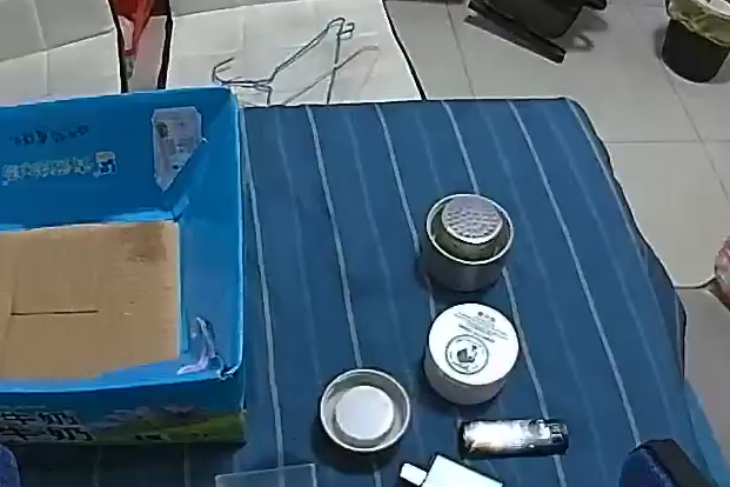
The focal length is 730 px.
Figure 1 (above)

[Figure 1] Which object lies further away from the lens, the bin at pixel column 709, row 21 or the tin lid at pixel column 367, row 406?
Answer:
bin
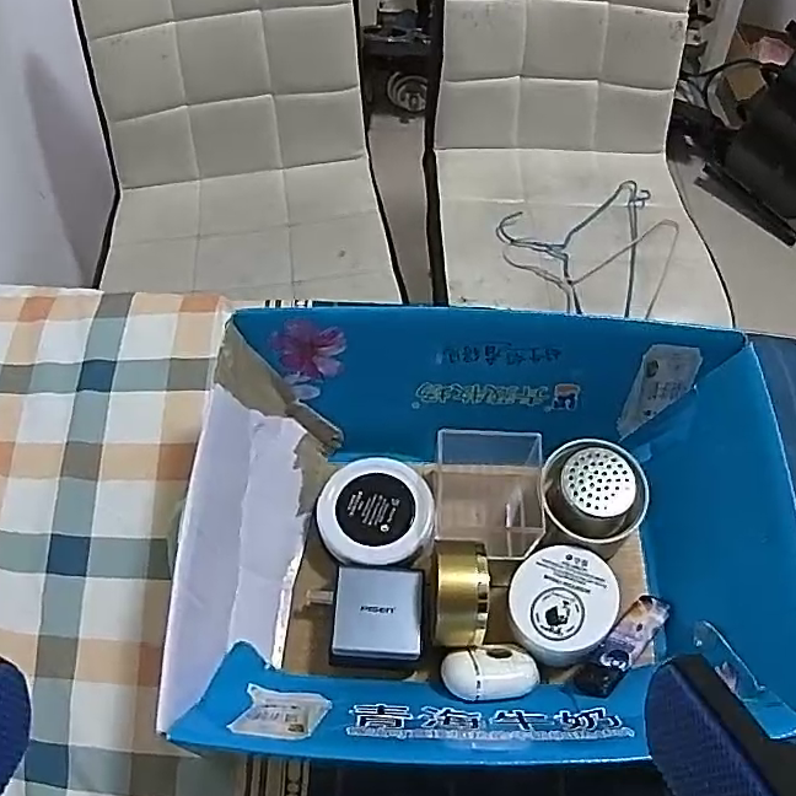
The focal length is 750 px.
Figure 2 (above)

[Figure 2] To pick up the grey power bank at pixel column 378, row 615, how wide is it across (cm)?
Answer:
5.2
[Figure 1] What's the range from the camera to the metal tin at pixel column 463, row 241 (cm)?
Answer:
56.5
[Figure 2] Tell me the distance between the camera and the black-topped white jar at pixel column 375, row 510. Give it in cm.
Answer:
47.8
